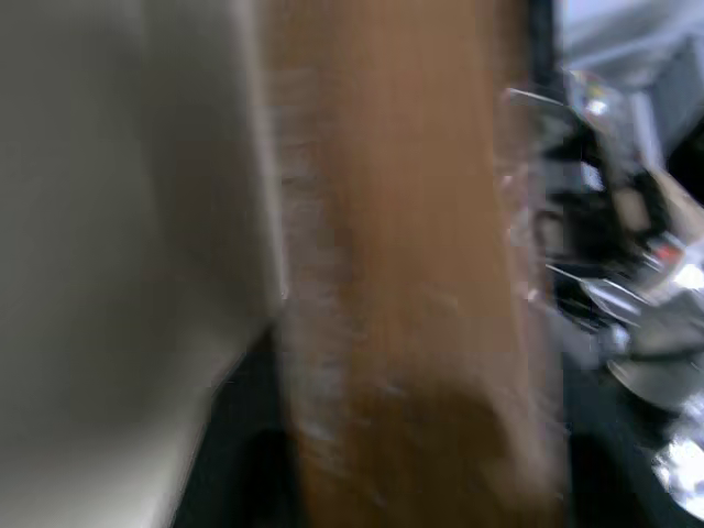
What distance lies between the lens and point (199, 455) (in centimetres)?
6.1

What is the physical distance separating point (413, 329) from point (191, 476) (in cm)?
3.6

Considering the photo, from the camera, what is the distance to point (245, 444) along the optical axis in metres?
0.061

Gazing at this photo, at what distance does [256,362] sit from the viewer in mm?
72

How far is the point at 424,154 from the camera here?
5.7 centimetres

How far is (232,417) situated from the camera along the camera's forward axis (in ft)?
0.211

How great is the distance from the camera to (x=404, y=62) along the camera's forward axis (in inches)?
2.27

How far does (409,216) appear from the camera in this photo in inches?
2.24

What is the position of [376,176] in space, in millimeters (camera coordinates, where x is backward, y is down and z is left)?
(-57, -12, -3)

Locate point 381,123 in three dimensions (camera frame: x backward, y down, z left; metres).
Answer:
(-0.057, -0.019, -0.004)

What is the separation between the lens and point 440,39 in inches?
2.27

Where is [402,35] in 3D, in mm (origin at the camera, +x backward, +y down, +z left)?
(-58, -31, -7)

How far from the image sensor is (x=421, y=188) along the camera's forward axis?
2.23 inches
